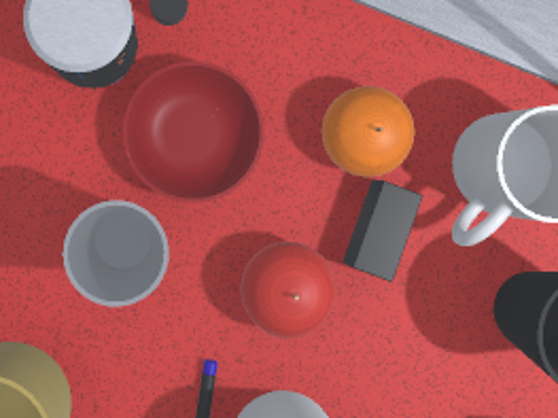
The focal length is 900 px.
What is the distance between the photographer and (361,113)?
615 millimetres

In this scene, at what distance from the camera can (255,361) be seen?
671 mm

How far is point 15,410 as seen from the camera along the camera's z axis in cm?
64.6

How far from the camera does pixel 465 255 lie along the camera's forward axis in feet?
2.255

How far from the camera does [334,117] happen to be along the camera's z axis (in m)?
0.625
